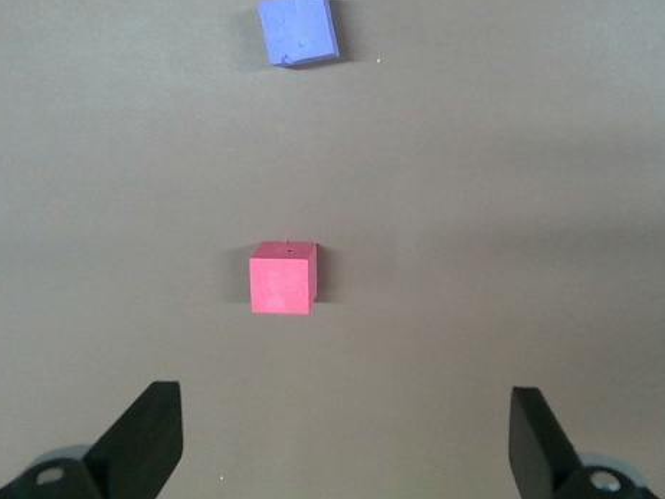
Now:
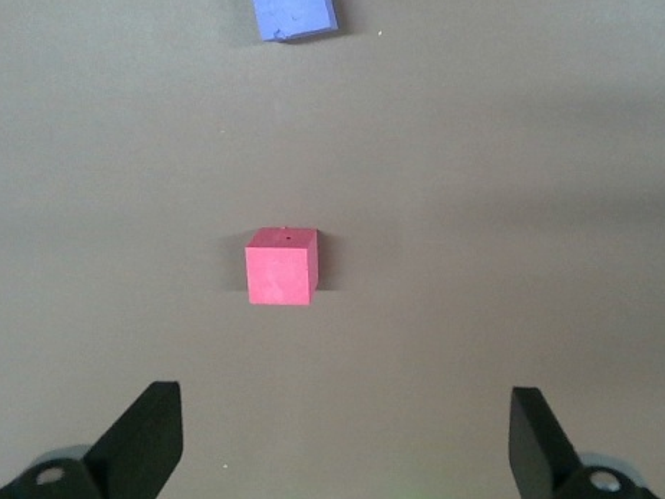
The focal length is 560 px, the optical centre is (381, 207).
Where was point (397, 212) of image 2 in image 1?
[393, 227]
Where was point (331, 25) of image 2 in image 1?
[334, 52]
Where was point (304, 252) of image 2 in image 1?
[305, 263]
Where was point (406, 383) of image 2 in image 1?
[400, 393]
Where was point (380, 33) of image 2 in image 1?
[379, 61]
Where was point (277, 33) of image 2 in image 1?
[284, 59]
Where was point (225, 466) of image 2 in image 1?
[222, 476]
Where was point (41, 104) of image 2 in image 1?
[58, 122]
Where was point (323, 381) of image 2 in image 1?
[319, 391]
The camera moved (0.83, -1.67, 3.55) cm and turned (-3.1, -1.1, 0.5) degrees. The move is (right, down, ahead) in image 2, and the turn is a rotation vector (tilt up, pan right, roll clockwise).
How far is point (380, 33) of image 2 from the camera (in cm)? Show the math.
Same point in image 1: (379, 61)
Lens distortion: small
Without the rotation = (379, 61) rotated by (3.1, 1.1, -0.5) degrees = (388, 28)
Disparity in x = 388 - 380 = 8 px, too small to triangulate
Estimated depth ≈ 53.0 cm
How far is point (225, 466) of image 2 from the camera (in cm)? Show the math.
Same point in image 1: (222, 476)
Lens distortion: small
Without the rotation = (222, 476) rotated by (3.1, 1.1, -0.5) degrees = (239, 440)
Disparity in y = 440 - 466 = -26 px
Pixels from centre = 440 - 207 = 233 px
Depth = (focal length * move down - pixels from centre * move ahead) / disparity = (560 * (-1.67) - 233 * 3.55) / (-26) = (-935.2 - 827.15) / (-26) = -1762.35 / (-26) = 67.8 cm
